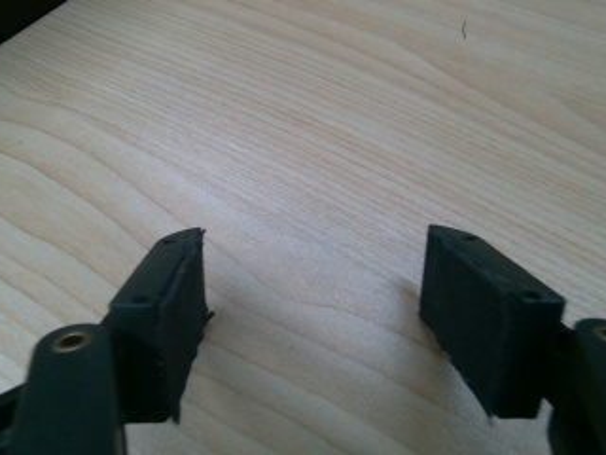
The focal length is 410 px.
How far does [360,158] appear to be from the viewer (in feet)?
0.446

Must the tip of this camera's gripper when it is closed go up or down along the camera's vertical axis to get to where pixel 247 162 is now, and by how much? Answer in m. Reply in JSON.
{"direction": "up", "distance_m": 0.028}

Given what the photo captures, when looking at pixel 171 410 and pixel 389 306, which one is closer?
pixel 171 410

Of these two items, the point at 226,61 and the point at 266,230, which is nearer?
the point at 266,230

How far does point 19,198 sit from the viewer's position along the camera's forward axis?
0.127 meters

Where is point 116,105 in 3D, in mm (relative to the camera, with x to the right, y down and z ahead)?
(-69, -45, 149)

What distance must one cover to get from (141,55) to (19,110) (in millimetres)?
51

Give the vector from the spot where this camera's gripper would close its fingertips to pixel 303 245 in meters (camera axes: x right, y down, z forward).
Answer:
(-0.002, -0.001, 0.006)

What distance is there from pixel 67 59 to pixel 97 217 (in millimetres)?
83

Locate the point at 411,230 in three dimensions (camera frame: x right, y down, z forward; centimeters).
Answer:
(3.2, 0.1, 12.2)

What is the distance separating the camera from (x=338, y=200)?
12.7cm

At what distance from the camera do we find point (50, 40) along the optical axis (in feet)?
0.557

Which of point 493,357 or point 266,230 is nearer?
point 493,357

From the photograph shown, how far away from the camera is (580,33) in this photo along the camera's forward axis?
17.0cm

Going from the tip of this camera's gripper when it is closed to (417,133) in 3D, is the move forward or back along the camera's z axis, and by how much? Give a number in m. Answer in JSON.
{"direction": "forward", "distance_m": 0.029}

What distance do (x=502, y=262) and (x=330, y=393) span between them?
50mm

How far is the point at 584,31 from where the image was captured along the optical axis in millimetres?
170

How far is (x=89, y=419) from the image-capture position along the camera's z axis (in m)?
0.047

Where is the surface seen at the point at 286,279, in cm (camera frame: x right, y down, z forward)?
(-0.5, 1.4, 11.3)

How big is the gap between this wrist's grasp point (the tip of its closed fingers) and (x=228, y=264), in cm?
2.4

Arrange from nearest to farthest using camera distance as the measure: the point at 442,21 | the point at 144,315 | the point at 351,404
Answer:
1. the point at 144,315
2. the point at 351,404
3. the point at 442,21

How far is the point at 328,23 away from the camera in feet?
0.572

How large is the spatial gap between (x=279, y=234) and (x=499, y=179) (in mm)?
71

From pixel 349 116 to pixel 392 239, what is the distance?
5.0 centimetres

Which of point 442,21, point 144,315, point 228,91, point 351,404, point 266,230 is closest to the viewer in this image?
point 144,315

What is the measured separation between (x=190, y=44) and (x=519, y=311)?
158mm

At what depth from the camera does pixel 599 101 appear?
0.150m
